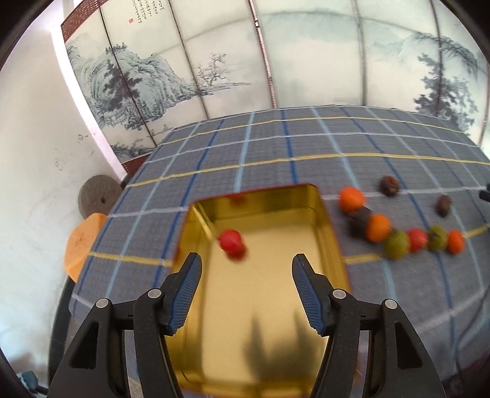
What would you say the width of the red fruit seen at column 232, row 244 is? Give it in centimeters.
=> about 3 cm
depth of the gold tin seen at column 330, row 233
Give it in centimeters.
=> about 19 cm
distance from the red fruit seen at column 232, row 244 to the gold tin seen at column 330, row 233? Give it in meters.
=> about 0.12 m
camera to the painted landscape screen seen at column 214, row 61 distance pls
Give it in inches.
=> about 31 in
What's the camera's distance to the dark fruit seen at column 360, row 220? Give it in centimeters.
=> about 20 cm
